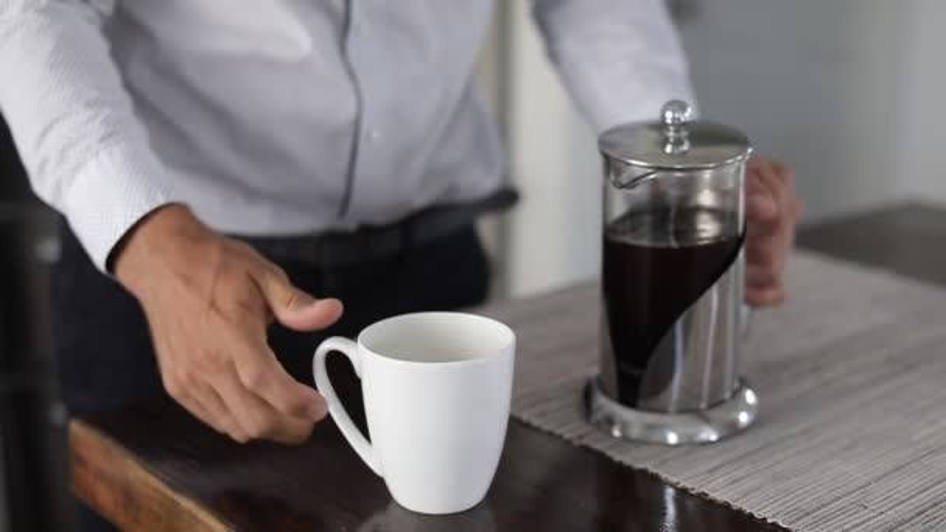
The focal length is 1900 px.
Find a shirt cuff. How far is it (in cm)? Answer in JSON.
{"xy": [112, 199], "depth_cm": 122.0}
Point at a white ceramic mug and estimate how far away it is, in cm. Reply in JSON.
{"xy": [428, 405], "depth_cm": 110.4}
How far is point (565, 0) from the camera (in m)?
1.639
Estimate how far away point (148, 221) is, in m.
1.212
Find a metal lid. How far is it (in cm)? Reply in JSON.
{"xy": [676, 142], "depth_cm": 121.5}
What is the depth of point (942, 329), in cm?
144.6
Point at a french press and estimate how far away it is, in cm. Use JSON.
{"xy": [672, 282], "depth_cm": 121.5}
